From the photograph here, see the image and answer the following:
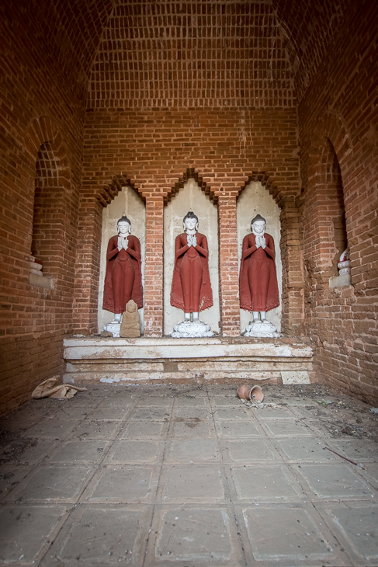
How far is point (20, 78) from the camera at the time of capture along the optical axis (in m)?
3.49

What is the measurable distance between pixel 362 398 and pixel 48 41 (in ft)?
21.3

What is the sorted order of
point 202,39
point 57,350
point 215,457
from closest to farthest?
point 215,457 → point 57,350 → point 202,39

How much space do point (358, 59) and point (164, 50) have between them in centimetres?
356

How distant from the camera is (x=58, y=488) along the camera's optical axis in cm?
183

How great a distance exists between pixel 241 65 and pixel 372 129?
3.40 m

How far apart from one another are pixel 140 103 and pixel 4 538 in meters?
6.36

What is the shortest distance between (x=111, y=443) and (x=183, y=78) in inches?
244

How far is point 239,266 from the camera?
5551 mm

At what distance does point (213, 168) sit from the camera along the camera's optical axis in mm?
5379

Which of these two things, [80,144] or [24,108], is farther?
[80,144]

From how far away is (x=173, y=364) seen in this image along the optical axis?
443cm

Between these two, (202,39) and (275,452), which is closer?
(275,452)

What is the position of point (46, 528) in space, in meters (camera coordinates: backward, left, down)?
(-1.50, 0.77, 1.32)

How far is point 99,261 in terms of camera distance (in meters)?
5.61

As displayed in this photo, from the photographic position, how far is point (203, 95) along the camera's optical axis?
548 cm

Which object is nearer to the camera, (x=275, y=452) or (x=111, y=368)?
(x=275, y=452)

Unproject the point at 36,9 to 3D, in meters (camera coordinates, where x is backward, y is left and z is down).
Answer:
(-3.72, 2.05, -3.67)

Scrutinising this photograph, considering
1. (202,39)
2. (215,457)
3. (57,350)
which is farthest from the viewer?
(202,39)

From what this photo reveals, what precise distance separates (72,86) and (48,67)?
2.68 feet

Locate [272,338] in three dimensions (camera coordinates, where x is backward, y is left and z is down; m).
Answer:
(-4.54, -1.37, 0.89)

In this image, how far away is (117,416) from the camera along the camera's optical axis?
9.98 ft

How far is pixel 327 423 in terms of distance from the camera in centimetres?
280
